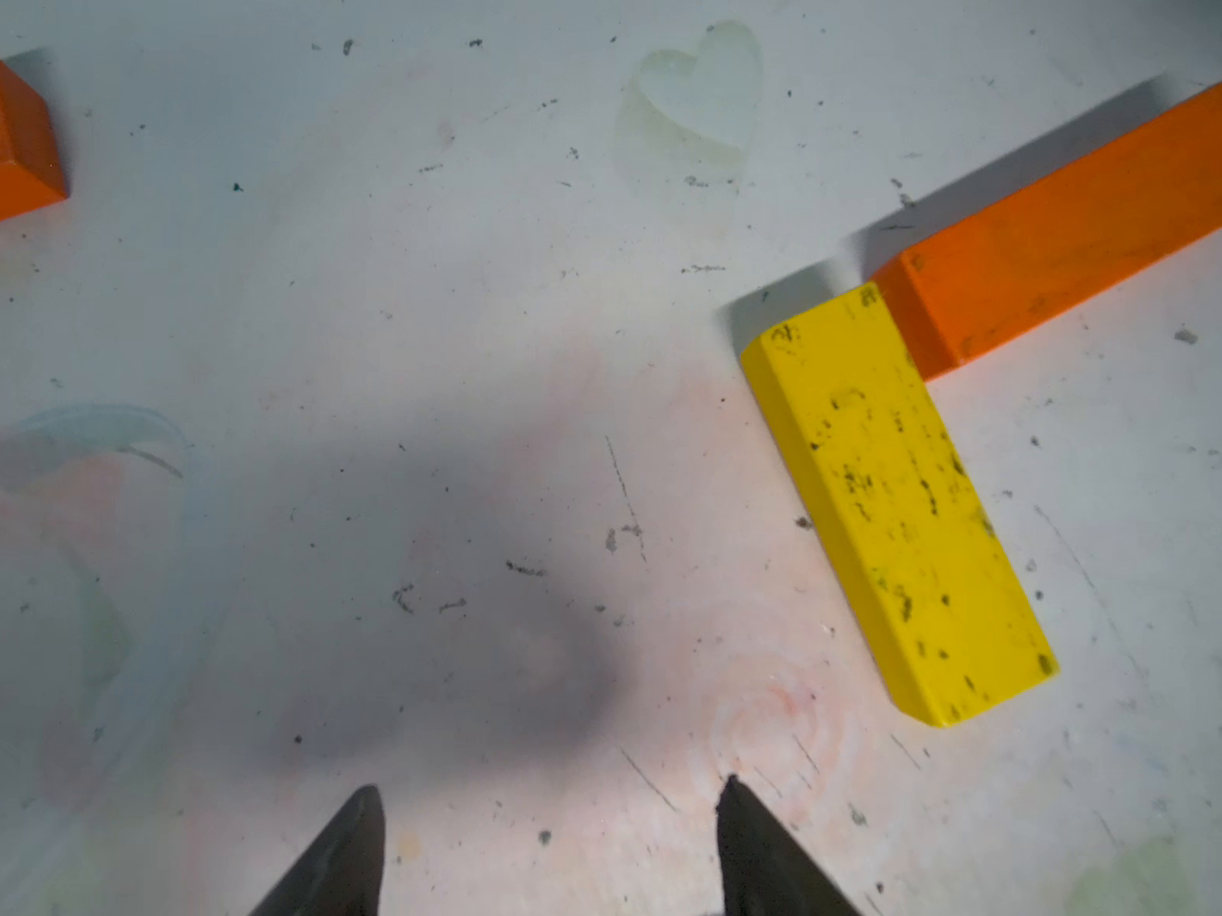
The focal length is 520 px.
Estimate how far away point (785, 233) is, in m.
0.135
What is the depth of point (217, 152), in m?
0.138
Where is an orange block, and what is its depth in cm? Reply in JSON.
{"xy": [987, 279], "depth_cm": 12.1}
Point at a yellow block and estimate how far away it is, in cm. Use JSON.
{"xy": [935, 592], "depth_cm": 11.7}
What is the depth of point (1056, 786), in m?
0.124
